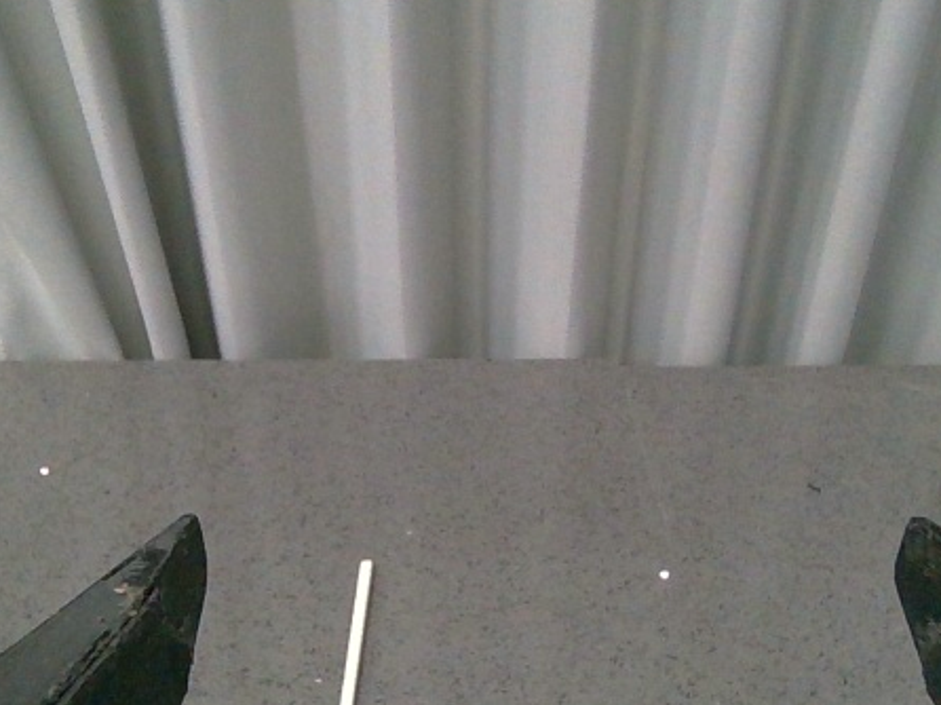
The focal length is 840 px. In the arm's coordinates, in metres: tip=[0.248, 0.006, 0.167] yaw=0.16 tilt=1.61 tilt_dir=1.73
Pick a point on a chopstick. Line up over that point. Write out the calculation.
Chopstick: pixel (347, 699)
Where the gripper would land: below the picture
Offset right in the picture ~ -0.074 m
Offset up in the picture ~ 0.204 m
Picture right, in the arm's axes = (cos(yaw), sin(yaw)) = (cos(0.16), sin(0.16)) = (0.987, 0.159)
Picture up, in the arm's axes = (-sin(yaw), cos(yaw)) = (-0.159, 0.987)
Move = offset right * picture right + offset up * picture up = -0.074 * (0.987, 0.159) + 0.204 * (-0.159, 0.987) = (-0.105, 0.190) m
Goal = tip + move = (0.248, 0.006) + (-0.105, 0.190) = (0.143, 0.196) m
Distance to move = sqrt((-0.105)**2 + 0.190**2) = 0.217 m
Already lined up (within 0.02 m)? 0.217 >= 0.02, so no
